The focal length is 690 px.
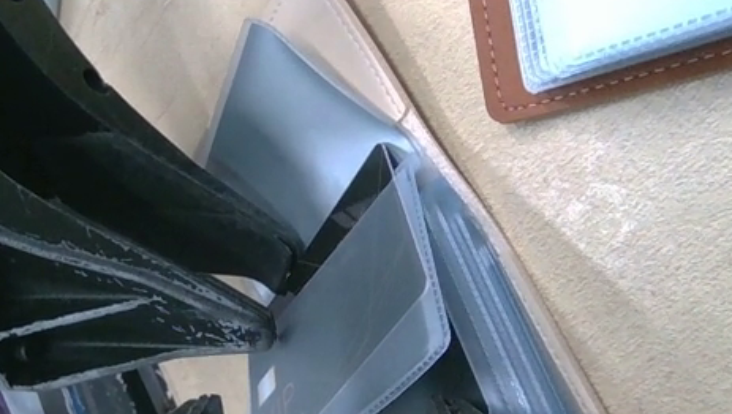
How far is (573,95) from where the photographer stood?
14.8 cm

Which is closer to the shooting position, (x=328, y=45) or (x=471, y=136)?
(x=471, y=136)

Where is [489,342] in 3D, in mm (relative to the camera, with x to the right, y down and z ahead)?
(27, 30, 151)

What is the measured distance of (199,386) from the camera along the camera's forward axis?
0.930 feet

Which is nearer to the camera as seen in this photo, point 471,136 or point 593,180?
point 593,180

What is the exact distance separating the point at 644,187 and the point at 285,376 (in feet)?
0.36

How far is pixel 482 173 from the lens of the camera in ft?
0.56

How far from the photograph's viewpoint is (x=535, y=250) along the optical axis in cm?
16.2

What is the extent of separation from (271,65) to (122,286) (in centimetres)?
7.2

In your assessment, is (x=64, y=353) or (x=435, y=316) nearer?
(x=435, y=316)

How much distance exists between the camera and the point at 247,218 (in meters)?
0.21

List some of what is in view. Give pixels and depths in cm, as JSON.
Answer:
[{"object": "cloudy sleeve", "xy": [364, 304], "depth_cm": 16.9}, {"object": "brown wallet", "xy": [490, 51], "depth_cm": 15.8}]

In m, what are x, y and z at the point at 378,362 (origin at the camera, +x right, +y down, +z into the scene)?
(0.003, 0.036, 0.157)

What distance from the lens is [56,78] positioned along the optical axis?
0.630ft

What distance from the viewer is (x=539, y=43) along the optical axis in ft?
0.44

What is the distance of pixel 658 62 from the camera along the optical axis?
5.30 inches

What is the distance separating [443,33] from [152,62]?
15.7cm

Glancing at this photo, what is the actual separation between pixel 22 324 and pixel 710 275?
0.548 feet
